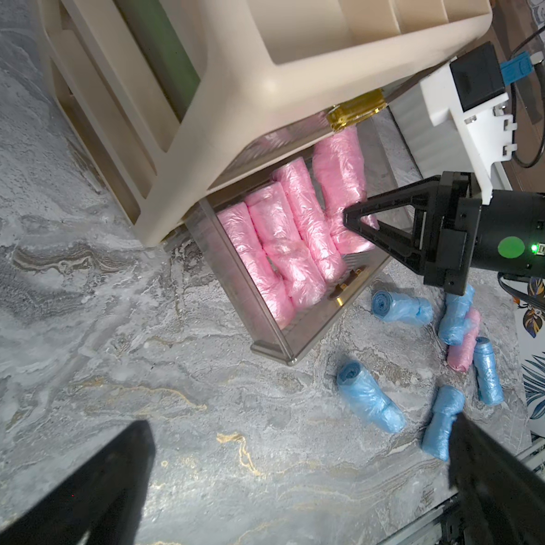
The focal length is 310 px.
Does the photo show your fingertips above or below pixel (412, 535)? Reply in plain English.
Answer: The fingertips appear above pixel (412, 535) in the photo.
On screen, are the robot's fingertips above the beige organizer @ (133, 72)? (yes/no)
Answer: No.
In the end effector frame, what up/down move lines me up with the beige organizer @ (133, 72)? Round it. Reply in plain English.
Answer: A correction of 10 centimetres up.
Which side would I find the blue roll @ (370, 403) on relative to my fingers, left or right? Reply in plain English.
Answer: Right, that's it.
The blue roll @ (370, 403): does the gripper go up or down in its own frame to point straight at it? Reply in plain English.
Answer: Move down.
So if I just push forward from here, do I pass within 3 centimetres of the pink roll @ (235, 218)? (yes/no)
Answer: no
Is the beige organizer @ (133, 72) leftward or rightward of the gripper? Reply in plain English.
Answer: Left, that's it.
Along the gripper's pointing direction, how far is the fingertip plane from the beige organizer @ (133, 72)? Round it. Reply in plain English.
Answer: Roughly 11 centimetres ahead of the tips.
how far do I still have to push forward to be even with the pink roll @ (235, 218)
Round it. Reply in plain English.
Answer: 17 centimetres ahead.
